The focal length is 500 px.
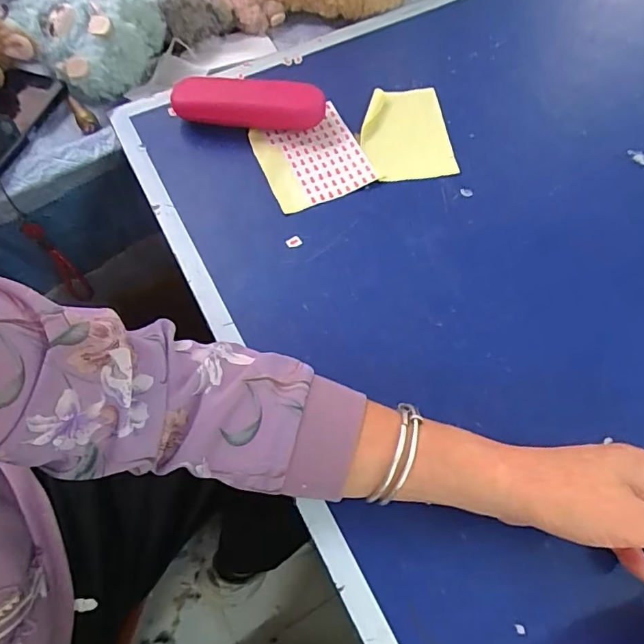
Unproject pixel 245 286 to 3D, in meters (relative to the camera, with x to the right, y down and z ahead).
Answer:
(-0.068, -0.032, 0.440)

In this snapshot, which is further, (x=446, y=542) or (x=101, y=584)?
(x=101, y=584)

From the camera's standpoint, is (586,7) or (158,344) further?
(586,7)

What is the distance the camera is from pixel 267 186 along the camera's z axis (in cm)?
47.7

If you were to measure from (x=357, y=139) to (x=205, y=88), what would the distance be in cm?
15.7

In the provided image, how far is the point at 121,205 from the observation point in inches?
23.18

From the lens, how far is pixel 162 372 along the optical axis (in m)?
0.313

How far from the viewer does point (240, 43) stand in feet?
1.948

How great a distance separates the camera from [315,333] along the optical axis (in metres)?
0.420

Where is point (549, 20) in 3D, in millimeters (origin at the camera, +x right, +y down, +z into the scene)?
(278, -368, 601)

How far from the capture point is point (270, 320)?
42.7cm

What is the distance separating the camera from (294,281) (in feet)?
1.438

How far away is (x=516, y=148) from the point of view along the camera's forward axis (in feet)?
1.666

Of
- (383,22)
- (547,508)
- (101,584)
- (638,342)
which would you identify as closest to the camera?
(547,508)

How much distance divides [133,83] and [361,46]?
26.0cm

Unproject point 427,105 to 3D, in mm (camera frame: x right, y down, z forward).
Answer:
(114, -233, 532)

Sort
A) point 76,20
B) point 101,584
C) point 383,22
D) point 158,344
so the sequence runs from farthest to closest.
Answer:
point 383,22, point 76,20, point 101,584, point 158,344

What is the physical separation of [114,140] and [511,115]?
0.427m

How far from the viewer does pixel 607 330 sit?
0.411m

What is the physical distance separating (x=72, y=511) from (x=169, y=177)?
0.323m

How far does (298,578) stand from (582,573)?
58.5cm

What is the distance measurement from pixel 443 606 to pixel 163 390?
232 mm

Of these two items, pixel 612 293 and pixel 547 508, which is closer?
pixel 547 508
